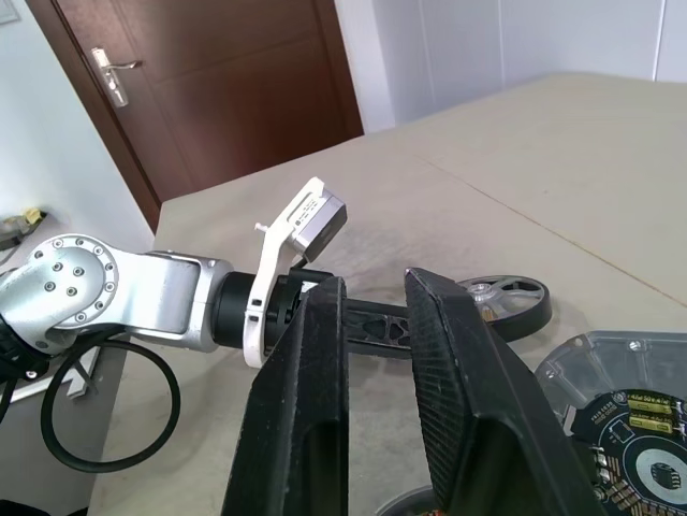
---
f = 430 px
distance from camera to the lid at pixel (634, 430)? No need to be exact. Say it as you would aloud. One hundred thirty-one millimetres
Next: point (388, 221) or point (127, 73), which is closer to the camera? Point (388, 221)
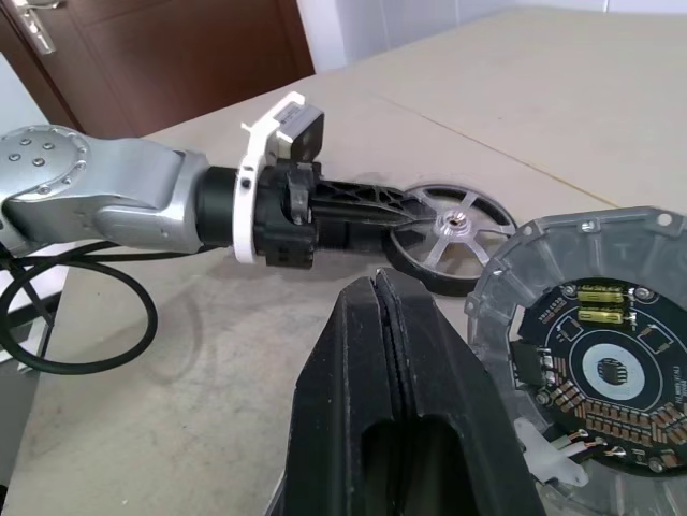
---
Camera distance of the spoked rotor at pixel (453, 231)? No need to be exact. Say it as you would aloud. Two hundred sixty-four millimetres
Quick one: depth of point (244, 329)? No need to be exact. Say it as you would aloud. Two hundred seventy-five millimetres
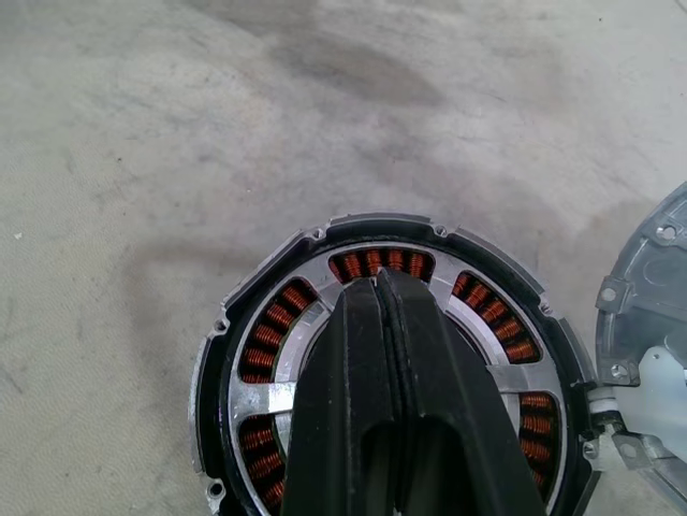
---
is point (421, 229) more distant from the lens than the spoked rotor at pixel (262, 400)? Yes
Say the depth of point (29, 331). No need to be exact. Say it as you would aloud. One hundred seventeen millimetres
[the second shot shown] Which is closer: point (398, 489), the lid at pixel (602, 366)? Point (398, 489)
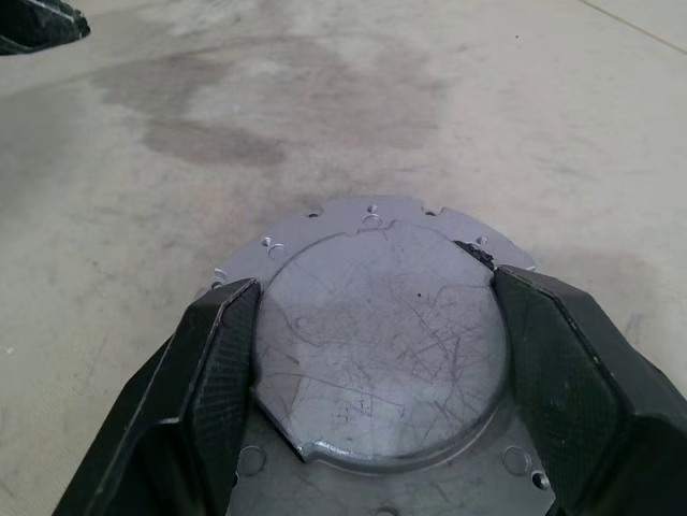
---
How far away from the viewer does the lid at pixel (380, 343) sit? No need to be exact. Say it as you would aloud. Ninety millimetres
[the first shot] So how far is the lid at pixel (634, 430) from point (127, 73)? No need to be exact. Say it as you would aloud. One thousand three hundred fifty-six millimetres
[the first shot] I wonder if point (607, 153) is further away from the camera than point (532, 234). Yes
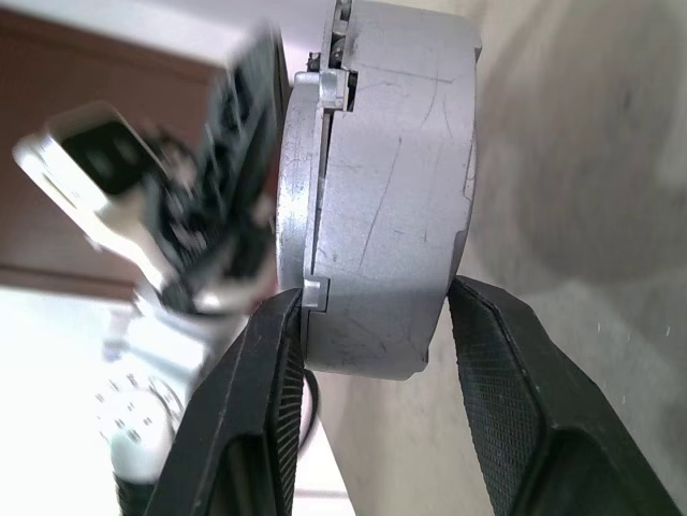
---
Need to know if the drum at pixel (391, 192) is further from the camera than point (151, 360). No
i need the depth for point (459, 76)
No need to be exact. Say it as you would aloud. Ninety millimetres
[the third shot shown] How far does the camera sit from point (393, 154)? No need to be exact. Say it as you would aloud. One hundred fifty-eight millimetres
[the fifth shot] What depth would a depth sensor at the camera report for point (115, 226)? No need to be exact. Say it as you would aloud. One hundred eighty-eight millimetres
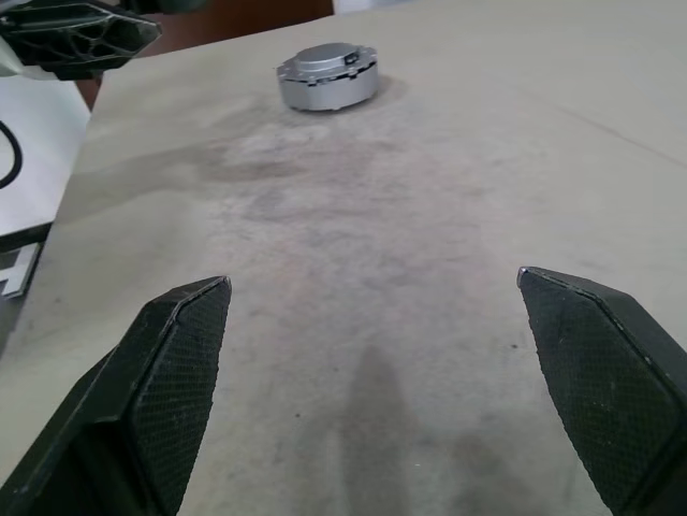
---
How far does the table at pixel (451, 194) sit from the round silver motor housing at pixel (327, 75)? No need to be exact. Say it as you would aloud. One hundred seventy-five millimetres
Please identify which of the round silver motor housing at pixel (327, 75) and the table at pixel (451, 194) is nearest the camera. The table
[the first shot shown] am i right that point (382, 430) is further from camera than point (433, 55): No
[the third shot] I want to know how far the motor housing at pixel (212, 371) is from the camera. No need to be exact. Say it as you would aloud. One hundred millimetres
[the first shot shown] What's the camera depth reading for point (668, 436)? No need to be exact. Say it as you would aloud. One hundred twenty-four millimetres
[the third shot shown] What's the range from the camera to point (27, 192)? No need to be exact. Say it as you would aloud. One hundred thirty-seven millimetres
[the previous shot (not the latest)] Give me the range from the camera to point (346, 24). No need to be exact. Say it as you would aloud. Ninety-four millimetres
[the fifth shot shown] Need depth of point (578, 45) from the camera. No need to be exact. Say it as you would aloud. One hundred thirty-four millimetres
